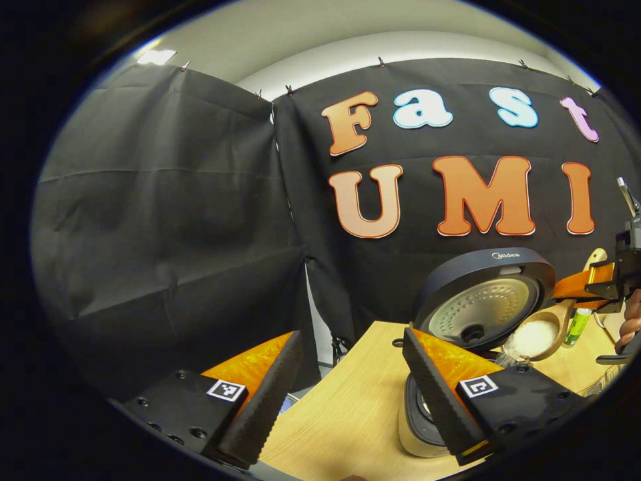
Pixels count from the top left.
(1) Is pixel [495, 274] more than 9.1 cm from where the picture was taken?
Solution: Yes.
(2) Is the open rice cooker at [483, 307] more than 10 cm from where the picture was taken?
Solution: Yes.
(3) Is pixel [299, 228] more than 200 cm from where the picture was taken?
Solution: No.
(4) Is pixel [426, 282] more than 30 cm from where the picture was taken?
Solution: No.
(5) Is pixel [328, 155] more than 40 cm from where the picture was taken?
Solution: Yes.
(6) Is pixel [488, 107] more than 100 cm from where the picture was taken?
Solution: No.
